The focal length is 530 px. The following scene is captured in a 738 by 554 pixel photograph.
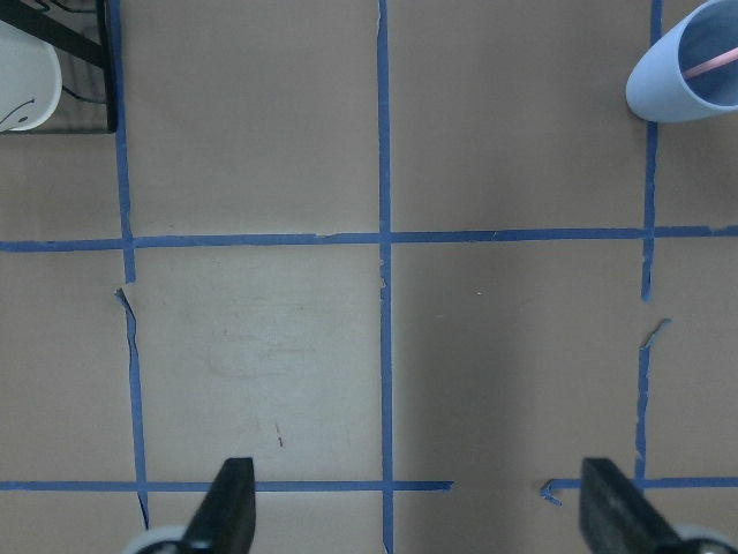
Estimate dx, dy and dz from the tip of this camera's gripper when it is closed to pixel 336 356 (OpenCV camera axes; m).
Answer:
(-0.047, 0.015, 0.347)

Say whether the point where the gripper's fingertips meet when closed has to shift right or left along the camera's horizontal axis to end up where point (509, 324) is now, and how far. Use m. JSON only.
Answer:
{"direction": "right", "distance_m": 0.116}

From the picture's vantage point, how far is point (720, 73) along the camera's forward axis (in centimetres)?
43.4

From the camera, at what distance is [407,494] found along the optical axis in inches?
20.43

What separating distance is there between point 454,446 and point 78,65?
1.609 ft

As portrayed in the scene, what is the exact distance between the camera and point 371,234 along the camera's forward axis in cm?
49.5

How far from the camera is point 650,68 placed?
41.9cm

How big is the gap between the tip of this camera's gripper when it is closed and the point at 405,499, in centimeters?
39.2

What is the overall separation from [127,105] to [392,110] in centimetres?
24.2

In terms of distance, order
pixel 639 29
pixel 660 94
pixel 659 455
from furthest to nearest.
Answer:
1. pixel 659 455
2. pixel 639 29
3. pixel 660 94

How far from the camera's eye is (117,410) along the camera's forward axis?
0.517 metres

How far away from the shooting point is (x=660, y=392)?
503 millimetres

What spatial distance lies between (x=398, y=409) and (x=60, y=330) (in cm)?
33.1

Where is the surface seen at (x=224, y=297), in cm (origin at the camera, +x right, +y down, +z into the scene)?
(-13.9, 1.7, 50.4)

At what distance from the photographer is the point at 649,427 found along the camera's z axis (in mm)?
506

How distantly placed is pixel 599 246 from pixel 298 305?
283 millimetres

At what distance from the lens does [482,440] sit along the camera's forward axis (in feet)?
1.679

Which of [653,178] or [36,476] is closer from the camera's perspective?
[653,178]

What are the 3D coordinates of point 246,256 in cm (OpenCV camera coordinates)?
(-11.8, -2.1, 50.0)

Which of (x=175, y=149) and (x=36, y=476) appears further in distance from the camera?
(x=36, y=476)

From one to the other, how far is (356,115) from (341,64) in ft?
0.155

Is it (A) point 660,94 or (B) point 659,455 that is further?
(B) point 659,455

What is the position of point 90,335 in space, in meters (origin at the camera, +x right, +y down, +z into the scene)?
(-0.269, 0.053, 0.510)

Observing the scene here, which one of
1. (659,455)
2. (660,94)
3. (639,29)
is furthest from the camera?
(659,455)

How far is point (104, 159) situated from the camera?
49.3cm

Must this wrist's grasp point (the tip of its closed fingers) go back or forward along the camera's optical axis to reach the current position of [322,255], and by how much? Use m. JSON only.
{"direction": "forward", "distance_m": 0.338}

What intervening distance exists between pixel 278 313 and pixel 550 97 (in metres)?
0.317
